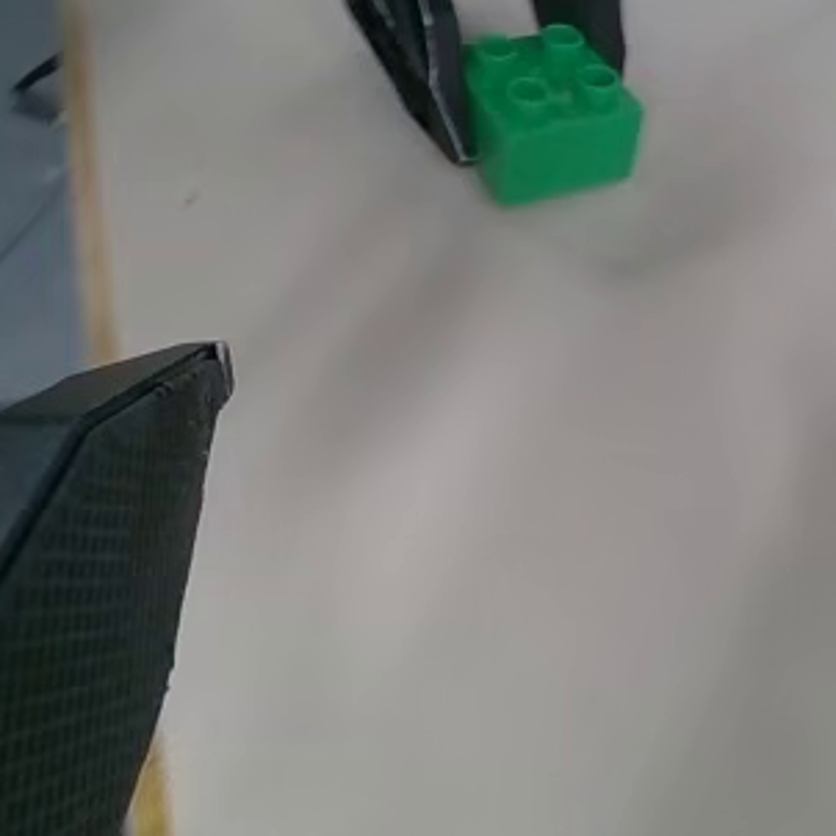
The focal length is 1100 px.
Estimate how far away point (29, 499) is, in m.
0.07
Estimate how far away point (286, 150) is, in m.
0.23
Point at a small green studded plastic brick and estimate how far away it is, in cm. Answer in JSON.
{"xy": [557, 120], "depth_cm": 21.5}
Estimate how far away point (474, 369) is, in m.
0.20
